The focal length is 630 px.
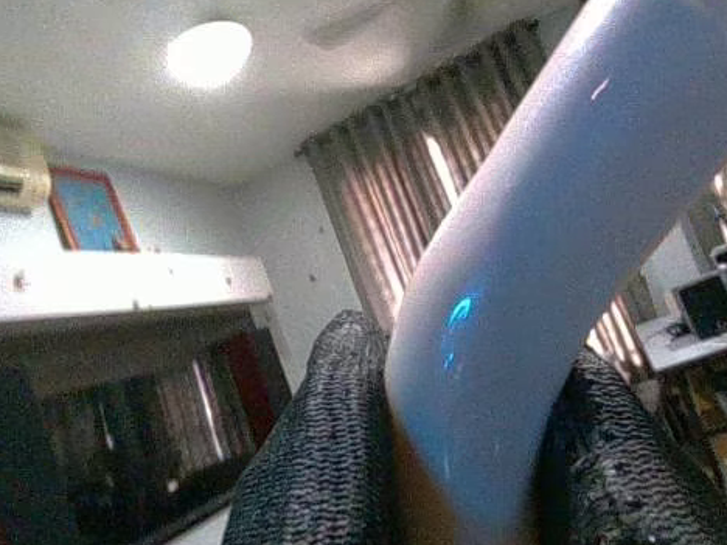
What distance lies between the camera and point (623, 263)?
6.9 centimetres

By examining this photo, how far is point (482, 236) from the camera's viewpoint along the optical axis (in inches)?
2.70

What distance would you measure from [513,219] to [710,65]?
0.086ft

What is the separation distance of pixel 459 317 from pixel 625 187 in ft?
0.07

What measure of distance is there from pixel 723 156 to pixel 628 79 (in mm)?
15

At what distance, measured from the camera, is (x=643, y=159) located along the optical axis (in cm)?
6.7

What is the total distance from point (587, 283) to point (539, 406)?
0.046ft

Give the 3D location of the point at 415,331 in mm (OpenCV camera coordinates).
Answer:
(6, 7, 71)

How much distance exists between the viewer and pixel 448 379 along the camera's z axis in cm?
6.7

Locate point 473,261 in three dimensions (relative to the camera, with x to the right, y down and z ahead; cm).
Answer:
(1.2, -0.1, 6.8)

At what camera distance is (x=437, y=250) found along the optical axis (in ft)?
0.24

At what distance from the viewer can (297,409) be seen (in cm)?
7.0

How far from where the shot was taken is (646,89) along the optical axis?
0.07 meters

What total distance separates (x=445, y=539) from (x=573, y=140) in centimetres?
4.6

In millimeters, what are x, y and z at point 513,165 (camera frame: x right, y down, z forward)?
(17, -12, 70)

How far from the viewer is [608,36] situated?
2.70 inches

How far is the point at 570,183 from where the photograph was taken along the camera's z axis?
0.218 ft
